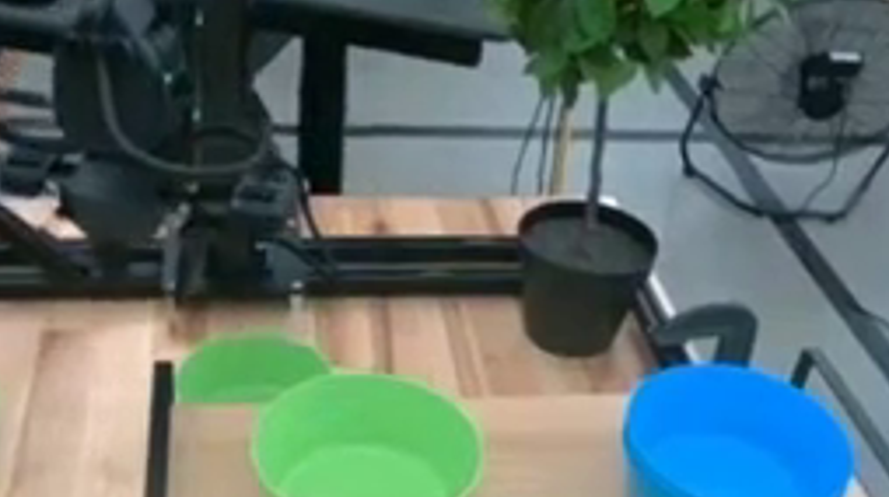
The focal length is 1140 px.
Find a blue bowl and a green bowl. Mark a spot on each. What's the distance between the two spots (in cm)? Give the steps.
Blue bowl: at (736, 460), depth ≈ 62.6 cm
Green bowl: at (369, 467), depth ≈ 62.0 cm
Difference across the image ≈ 20.2 cm
Depth difference = 62.6 - 62.0 = 0.6 cm
Total distance = sqrt(difference across the image^2 + depth difference^2) = sqrt(20.2^2 + 0.6^2) = 20.2 cm
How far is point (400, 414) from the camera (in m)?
0.627
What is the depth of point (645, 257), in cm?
95.1
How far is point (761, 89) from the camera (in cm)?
285.7
